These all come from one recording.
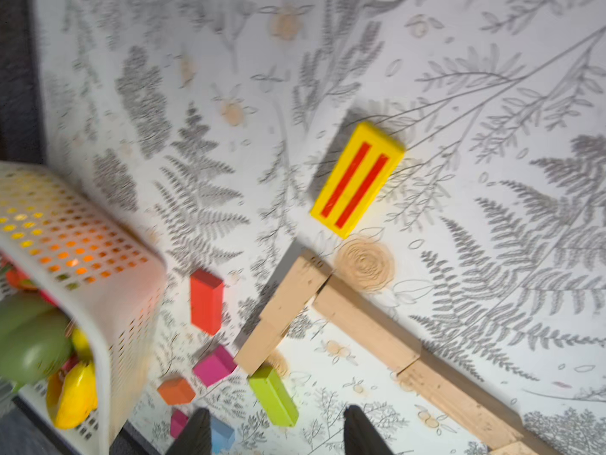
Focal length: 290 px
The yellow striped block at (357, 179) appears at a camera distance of 161 millimeters.
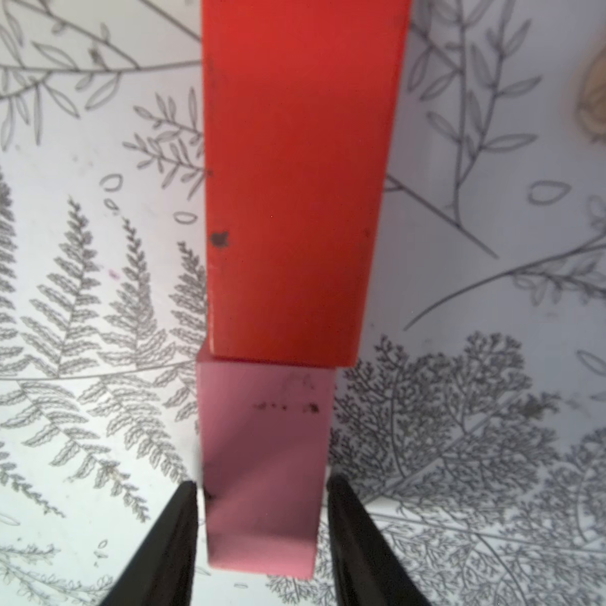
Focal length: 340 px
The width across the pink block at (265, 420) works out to 29 millimeters.
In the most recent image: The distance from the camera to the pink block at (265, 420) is 74 millimeters.
